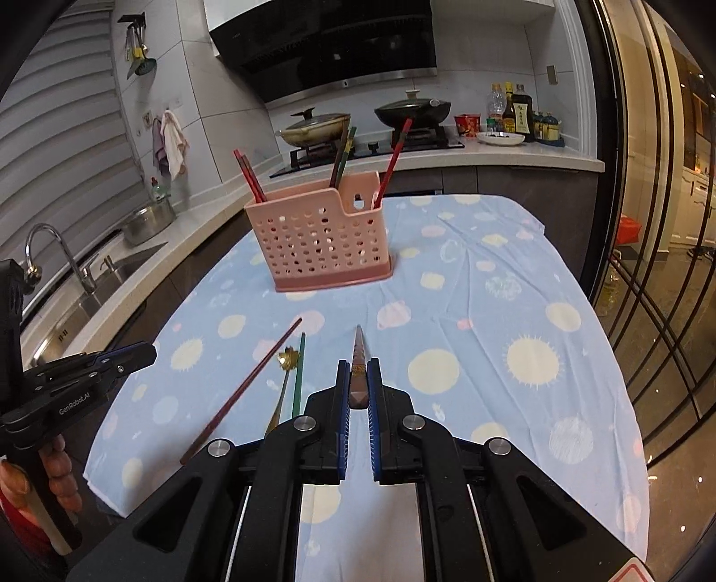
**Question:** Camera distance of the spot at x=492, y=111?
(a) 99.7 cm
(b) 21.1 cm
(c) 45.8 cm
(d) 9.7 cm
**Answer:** (a) 99.7 cm

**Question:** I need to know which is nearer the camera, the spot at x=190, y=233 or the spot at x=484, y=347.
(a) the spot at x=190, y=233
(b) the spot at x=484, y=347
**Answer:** (b) the spot at x=484, y=347

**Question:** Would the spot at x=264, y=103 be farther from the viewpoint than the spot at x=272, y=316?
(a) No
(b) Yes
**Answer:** (b) Yes

